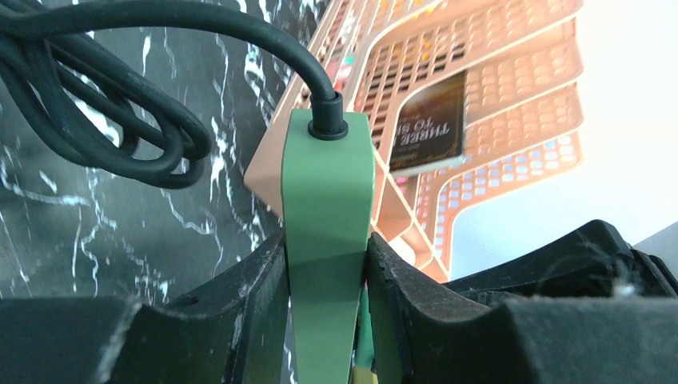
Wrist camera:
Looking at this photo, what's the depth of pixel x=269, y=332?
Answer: around 3.7 in
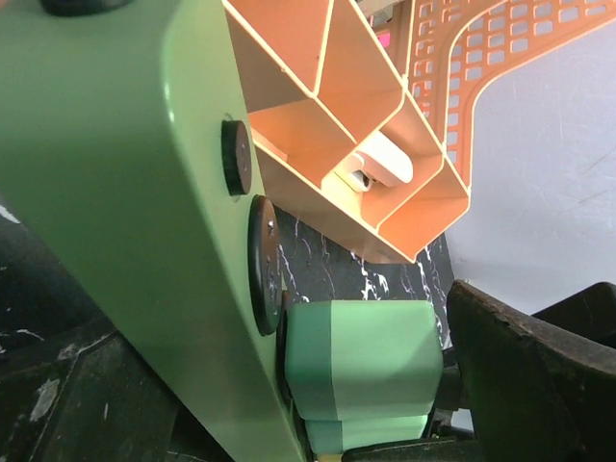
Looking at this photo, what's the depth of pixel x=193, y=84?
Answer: around 2.4 in
